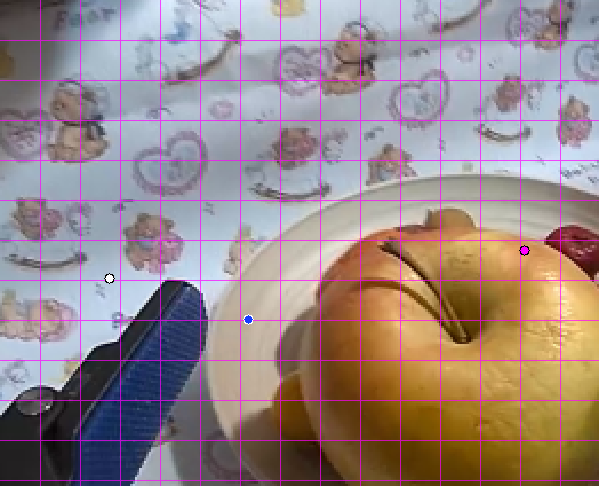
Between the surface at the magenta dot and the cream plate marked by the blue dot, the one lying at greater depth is the cream plate marked by the blue dot.
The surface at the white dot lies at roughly 27 cm from the camera.
